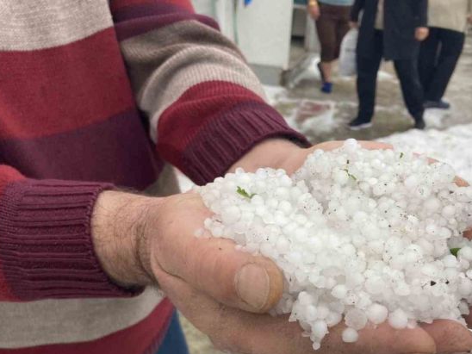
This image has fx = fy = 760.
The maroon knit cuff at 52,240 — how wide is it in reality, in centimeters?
About 8.2 cm
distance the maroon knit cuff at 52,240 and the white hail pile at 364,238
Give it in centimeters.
About 19.6 cm
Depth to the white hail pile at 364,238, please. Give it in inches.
About 19.2 in
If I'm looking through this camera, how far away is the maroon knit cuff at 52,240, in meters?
About 0.468 m
